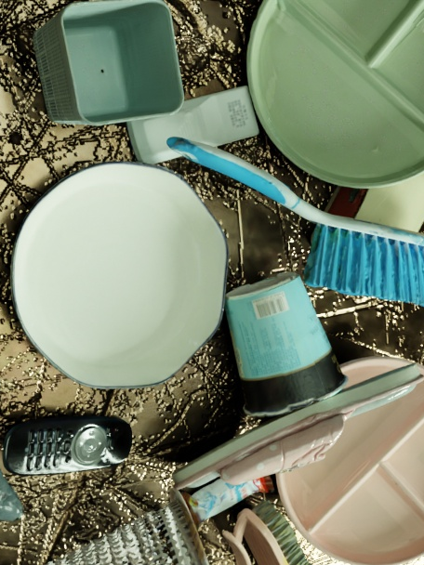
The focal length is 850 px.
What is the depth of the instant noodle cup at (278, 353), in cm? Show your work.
Endpoints: (259, 281), (301, 407)
Physical span ~ 13.3 cm
Span in pixels = sqrt((301 - 259)**2 + (407 - 281)**2) = 133 px
Depth = focal length * physical span / span in pixels = 850 * 13.3 / 133 = 85.0 cm
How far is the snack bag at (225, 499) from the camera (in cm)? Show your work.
Endpoints: (191, 511), (271, 478)
Physical span ~ 9.0 cm
Span in pixels = sqrt((271 - 191)**2 + (511 - 478)**2) = 87 px
Depth = focal length * physical span / span in pixels = 850 * 9.0 / 87 = 87.9 cm
